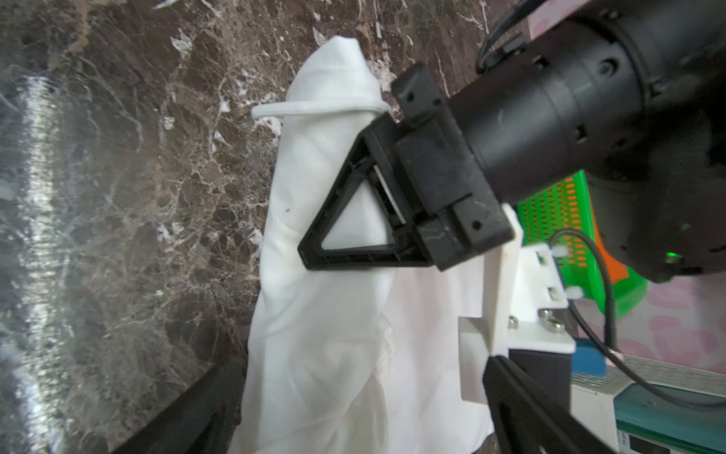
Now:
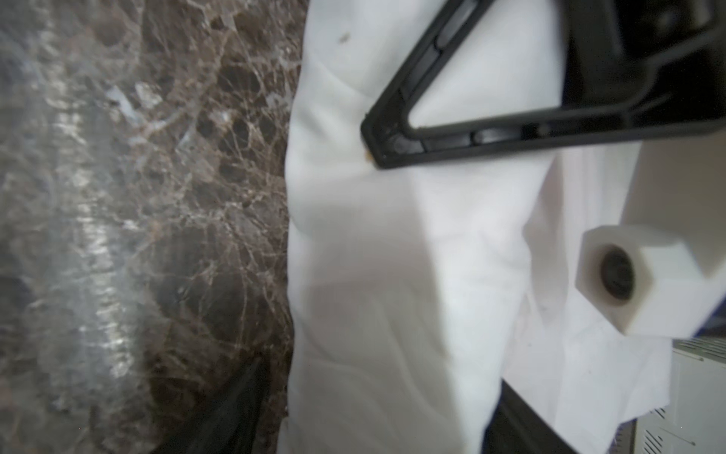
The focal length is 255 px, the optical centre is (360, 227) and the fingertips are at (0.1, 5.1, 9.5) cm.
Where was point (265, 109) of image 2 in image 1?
[237, 229]
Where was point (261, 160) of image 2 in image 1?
[232, 255]
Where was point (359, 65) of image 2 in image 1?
[294, 221]
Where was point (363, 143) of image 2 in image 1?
[299, 256]
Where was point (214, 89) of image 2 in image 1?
[210, 221]
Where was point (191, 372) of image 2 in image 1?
[180, 379]
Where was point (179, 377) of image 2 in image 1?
[173, 382]
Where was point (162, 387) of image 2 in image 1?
[163, 388]
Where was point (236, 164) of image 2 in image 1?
[219, 258]
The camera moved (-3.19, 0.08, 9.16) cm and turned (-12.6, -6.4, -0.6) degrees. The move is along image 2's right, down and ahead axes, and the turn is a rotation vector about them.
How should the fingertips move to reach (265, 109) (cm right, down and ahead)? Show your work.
In image 1: (237, 229)
Lens distortion: small, but non-square pixels can throw off triangulation
Estimated depth ≈ 9.5 cm
Right of the camera ≈ -3.6 cm
Down from the camera ≈ -4.1 cm
Offset = (right, down, depth) − fingertips = (-3.6, -4.1, 9.5) − (0.1, 5.1, 9.5) = (-3.7, -9.2, 0.0) cm
Is that point where the fingertips would close? no
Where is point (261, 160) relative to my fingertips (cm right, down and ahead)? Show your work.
In image 1: (232, 255)
Lens distortion: small, but non-square pixels can throw off triangulation
Estimated depth ≈ 9.6 cm
Right of the camera ≈ -3.7 cm
Down from the camera ≈ -2.3 cm
Offset = (right, down, depth) − fingertips = (-3.7, -2.3, 9.6) − (0.1, 5.1, 9.5) = (-3.8, -7.4, 0.1) cm
Is that point where the fingertips would close? no
